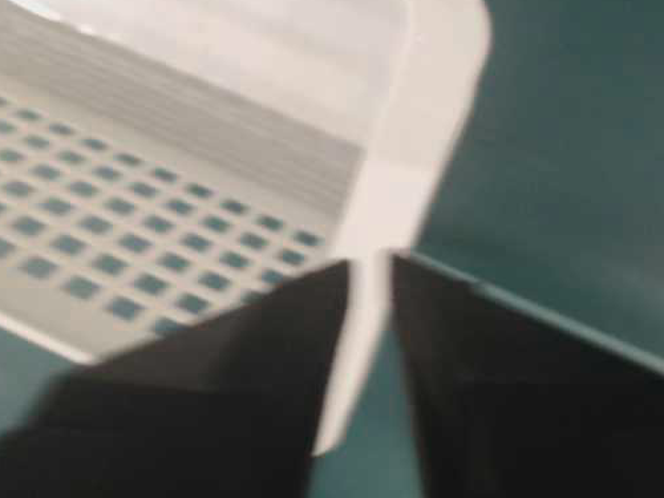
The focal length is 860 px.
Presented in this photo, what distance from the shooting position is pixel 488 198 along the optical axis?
317mm

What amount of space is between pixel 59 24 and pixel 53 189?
0.08 metres

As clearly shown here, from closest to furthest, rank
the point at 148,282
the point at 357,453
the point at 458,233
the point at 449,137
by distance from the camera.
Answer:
the point at 449,137 → the point at 148,282 → the point at 458,233 → the point at 357,453

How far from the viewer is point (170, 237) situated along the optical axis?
302mm

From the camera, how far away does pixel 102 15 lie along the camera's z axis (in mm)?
335

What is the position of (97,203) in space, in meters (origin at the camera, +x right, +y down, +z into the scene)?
(-0.082, -0.016, 0.304)

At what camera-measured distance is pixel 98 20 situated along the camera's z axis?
1.105 feet

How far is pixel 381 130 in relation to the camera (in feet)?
0.64

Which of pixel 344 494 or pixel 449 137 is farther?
pixel 344 494

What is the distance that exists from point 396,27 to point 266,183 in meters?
0.08

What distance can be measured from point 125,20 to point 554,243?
18.3cm

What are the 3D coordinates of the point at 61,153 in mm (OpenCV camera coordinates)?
(-101, -36, 323)

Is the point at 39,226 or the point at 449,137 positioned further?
the point at 39,226

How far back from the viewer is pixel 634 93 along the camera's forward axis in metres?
0.29

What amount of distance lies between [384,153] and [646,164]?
0.14m

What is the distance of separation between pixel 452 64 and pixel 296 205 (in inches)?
6.33

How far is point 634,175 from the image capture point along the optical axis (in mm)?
297

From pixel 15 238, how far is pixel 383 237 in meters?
0.13

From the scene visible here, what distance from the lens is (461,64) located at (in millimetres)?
181

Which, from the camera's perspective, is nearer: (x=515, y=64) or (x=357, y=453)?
(x=515, y=64)

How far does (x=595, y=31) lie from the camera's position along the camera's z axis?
0.929ft

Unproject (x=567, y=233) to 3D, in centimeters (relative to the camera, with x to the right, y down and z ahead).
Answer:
(8.6, -0.6, 31.2)

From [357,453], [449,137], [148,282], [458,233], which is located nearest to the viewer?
[449,137]
